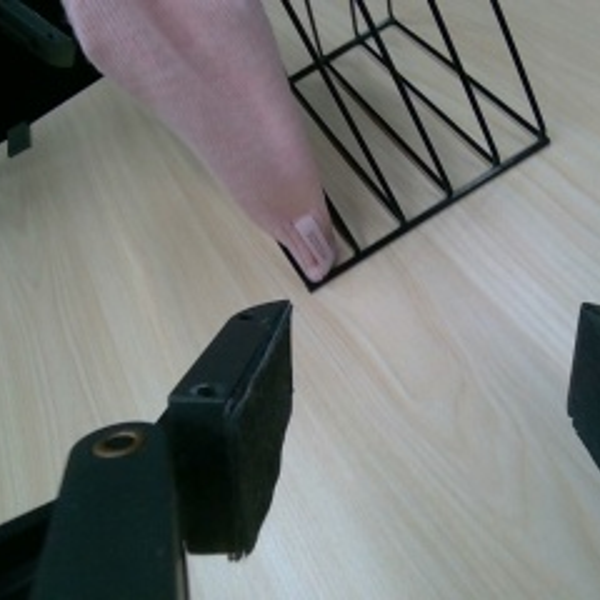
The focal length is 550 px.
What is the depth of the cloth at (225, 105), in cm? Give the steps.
Physical span ≈ 5.5 cm
Opposite edges: (188, 143), (278, 53)
Apparent span = √((278 - 188)² + (143 - 53)²) = 127 px
Distance from the camera = focal length × physical span / apparent span = 550 × 5.5 / 127 = 23.8 cm
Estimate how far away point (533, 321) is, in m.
0.255
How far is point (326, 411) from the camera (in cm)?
26.2
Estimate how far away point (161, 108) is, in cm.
21.7
